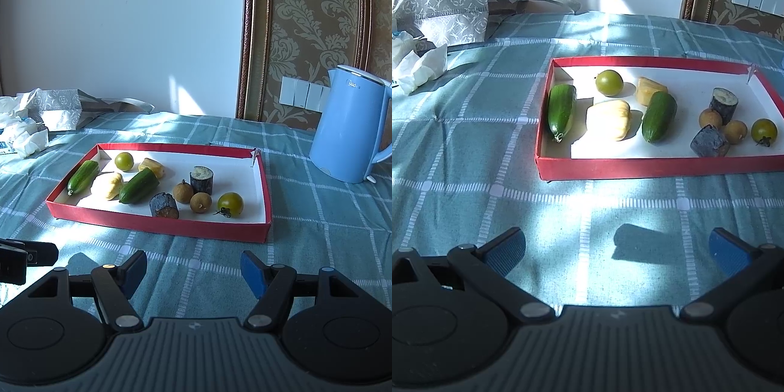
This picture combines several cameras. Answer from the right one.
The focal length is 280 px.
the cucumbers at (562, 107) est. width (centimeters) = 2.8
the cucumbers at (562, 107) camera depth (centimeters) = 29.2
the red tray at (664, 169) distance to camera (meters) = 0.269
